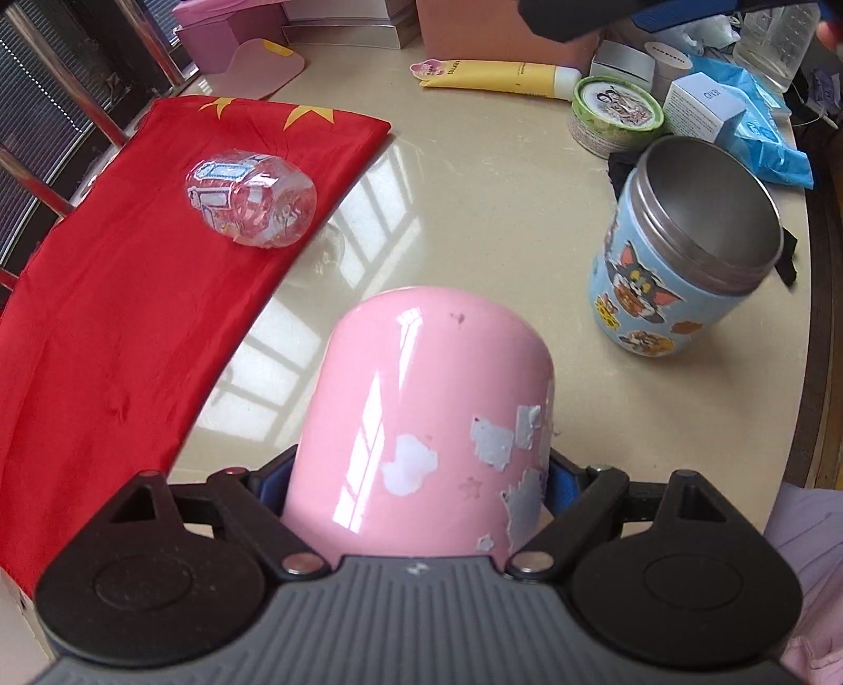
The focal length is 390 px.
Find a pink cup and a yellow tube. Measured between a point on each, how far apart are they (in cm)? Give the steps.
Pink cup: pixel (428, 429), depth ≈ 8.2 cm
Yellow tube: pixel (505, 77), depth ≈ 28.9 cm
Offset across the image ≈ 27.6 cm
Depth offset = 28.9 − 8.2 = 20.7 cm
Distance = √(offset across the image² + depth offset²) = √(27.6² + 20.7²) = 34.5 cm
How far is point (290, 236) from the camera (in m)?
0.265
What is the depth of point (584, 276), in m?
0.241
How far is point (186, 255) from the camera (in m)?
0.284
